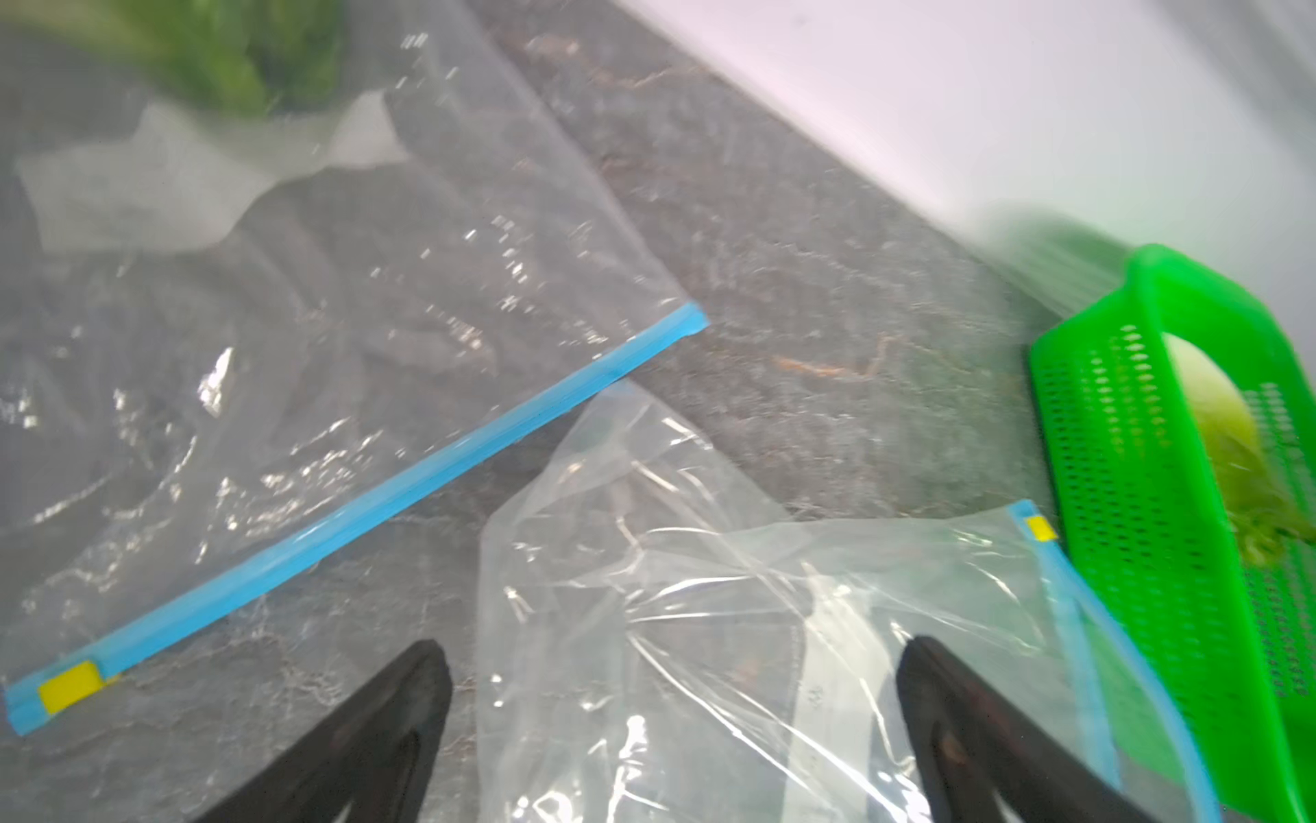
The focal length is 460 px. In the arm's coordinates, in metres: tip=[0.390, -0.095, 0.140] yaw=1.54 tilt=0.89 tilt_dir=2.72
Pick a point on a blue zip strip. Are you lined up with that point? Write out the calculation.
Blue zip strip: at (189, 612)
Going straight down, the gripper lands at: (542, 618)
Gap right in the image: about -0.117 m
Gap up in the image: about 0.006 m
Image right, in the arm's axes = (cos(yaw), sin(yaw)) = (cos(1.54), sin(1.54)) = (0.031, 1.000)
Image up, in the arm's axes = (-sin(yaw), cos(yaw)) = (-1.000, 0.031)
Move = gap right * image right + gap up * image up = -0.117 * (0.031, 1.000) + 0.006 * (-1.000, 0.031) = (-0.010, -0.117) m
Goal = tip + move = (0.390, -0.095) + (-0.010, -0.117) = (0.380, -0.212) m
Length of the move = sqrt((-0.010)^2 + (-0.117)^2) = 0.117 m
Lined up (within 0.02 m)? 0.117 >= 0.02, so no
